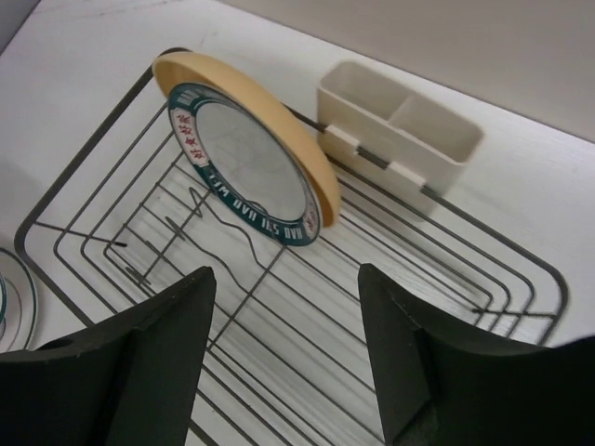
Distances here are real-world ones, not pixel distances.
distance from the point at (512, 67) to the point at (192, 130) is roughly 30.9 cm
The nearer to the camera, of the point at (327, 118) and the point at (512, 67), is the point at (327, 118).
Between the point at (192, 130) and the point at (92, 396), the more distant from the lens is the point at (192, 130).
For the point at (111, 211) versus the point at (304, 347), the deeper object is the point at (111, 211).
